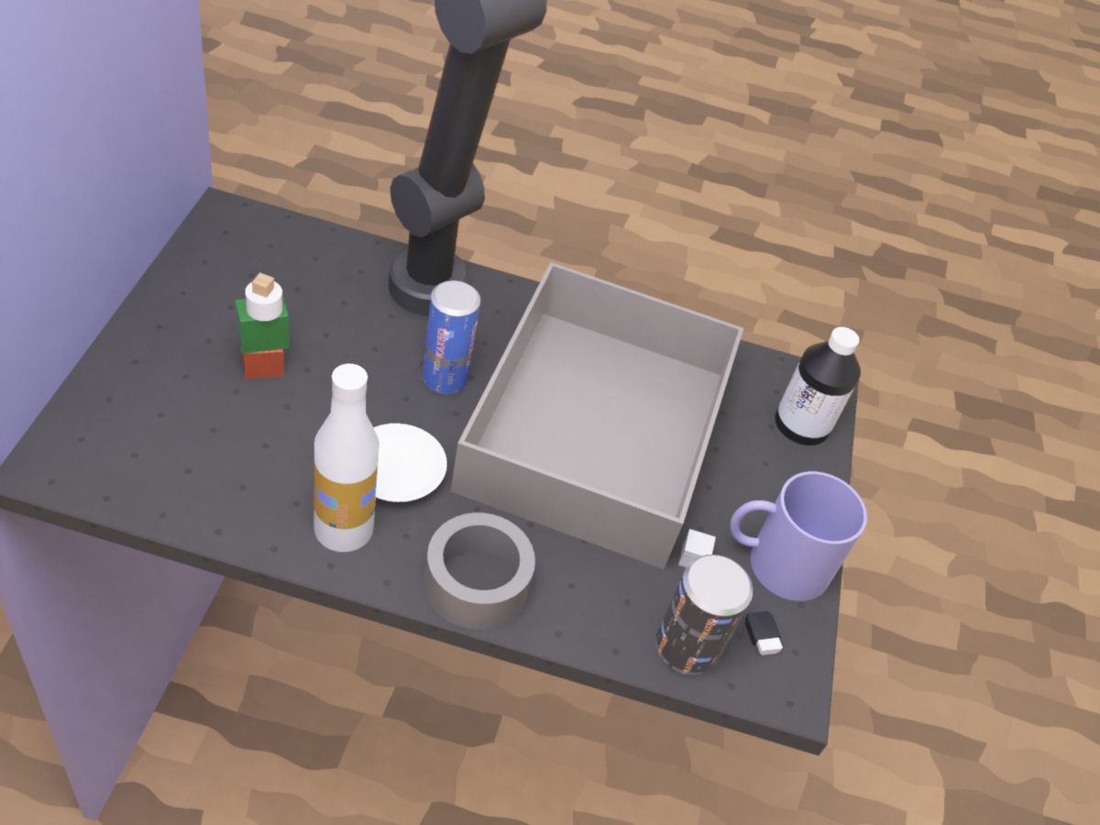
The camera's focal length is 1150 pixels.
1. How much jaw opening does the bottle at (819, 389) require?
approximately 0.2 feet
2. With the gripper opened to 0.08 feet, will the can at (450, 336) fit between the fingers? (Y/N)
N
